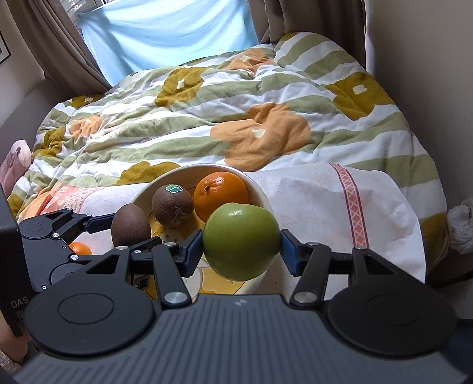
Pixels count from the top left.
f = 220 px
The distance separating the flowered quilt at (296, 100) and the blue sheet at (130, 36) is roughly one hundred twenty-four centimetres.
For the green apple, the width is four centimetres.
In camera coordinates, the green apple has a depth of twelve centimetres.
